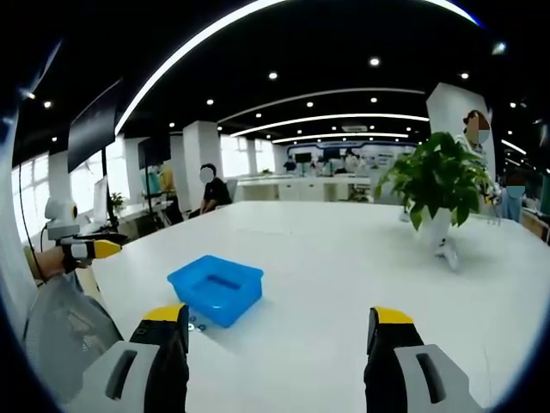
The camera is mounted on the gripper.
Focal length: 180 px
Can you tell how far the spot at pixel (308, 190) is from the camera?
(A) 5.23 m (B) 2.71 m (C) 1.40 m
B
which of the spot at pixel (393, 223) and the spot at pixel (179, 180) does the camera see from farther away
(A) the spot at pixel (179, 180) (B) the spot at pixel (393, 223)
A
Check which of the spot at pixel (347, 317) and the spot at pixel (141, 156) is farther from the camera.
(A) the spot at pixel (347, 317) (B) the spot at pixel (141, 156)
B
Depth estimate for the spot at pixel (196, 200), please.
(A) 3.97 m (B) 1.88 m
A
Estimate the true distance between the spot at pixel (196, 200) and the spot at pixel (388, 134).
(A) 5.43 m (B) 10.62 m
A
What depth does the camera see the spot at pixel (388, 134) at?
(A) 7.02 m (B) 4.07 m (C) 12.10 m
B
